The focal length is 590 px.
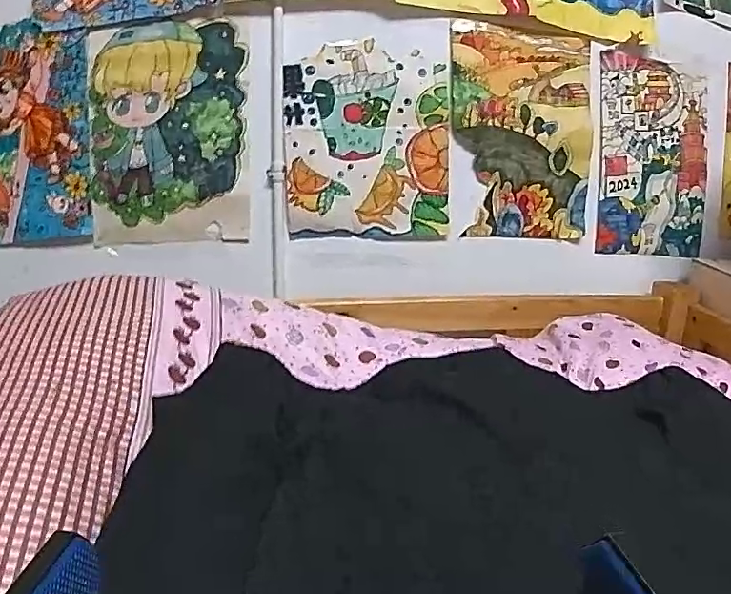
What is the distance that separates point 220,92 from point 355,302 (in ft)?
1.25

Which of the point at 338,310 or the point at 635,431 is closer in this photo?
the point at 635,431

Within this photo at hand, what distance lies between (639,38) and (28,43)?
1018 mm

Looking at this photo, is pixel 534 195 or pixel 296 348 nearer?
pixel 296 348

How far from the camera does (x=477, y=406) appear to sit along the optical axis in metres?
0.38

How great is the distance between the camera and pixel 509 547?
0.27 metres

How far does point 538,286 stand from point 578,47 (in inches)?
16.75

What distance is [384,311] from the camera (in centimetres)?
89.1

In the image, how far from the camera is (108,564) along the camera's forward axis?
246 mm

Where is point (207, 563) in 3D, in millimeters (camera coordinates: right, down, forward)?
(-76, 126, 252)

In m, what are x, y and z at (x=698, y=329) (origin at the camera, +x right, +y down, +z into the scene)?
(0.590, 0.042, 0.922)

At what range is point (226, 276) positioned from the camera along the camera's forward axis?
2.962 ft

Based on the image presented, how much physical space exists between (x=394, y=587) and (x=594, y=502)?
13.4cm

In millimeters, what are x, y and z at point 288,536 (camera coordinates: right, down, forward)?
(-38, 117, 271)

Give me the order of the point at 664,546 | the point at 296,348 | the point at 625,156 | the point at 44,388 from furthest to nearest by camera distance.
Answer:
the point at 625,156, the point at 296,348, the point at 44,388, the point at 664,546

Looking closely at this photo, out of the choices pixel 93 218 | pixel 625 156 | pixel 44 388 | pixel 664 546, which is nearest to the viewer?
pixel 664 546

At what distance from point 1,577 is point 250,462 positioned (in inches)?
6.33

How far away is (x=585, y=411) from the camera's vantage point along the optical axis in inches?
15.72

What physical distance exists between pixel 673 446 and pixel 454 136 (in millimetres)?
633

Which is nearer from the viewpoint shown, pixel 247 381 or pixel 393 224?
pixel 247 381

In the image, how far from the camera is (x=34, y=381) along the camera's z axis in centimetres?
39.5

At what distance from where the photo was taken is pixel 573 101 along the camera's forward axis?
0.92 metres

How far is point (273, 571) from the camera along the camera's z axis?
251 millimetres
